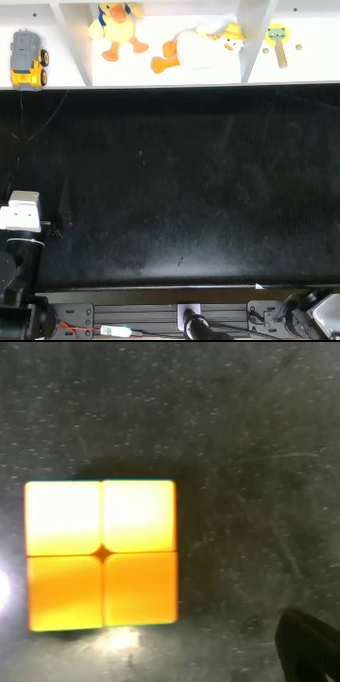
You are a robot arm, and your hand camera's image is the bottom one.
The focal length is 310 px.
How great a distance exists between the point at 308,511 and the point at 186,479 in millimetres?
69

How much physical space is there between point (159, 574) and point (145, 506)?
24 mm

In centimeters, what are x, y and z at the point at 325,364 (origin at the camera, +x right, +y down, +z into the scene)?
(8.4, -8.1, 18.1)

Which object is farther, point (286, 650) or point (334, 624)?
point (334, 624)

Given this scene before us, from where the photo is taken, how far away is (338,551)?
18.0 cm

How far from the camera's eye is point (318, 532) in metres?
0.177

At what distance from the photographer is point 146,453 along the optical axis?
15.7 cm

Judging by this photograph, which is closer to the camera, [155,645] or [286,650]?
[286,650]

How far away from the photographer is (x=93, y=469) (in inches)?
5.93

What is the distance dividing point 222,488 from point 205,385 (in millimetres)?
55

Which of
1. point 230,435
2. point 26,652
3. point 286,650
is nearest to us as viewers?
point 286,650

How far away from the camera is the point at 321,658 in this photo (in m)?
0.079

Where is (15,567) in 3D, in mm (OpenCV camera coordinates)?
(-74, 27, 141)

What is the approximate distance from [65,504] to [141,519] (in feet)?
0.085

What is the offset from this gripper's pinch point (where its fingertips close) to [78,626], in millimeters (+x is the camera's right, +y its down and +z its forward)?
(-19, 7, 3)

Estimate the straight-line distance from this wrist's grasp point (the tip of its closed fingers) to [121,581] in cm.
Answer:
1.0

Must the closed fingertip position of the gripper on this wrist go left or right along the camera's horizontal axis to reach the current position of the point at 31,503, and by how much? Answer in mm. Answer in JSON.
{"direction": "left", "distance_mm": 33}

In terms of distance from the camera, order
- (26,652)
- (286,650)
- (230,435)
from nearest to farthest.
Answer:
1. (286,650)
2. (26,652)
3. (230,435)

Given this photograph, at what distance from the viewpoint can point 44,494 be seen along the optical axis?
98 millimetres

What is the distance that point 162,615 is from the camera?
0.107 meters

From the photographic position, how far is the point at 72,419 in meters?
0.149

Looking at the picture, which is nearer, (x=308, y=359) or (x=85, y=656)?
(x=85, y=656)

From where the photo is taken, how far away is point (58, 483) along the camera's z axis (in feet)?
0.328

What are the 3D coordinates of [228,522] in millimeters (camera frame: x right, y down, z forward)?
(29, 6, 166)

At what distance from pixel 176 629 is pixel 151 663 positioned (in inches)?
0.82

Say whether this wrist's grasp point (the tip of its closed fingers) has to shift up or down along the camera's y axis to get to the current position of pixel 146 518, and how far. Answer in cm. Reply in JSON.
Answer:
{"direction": "up", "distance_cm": 2.9}

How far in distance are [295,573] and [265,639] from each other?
0.128 feet
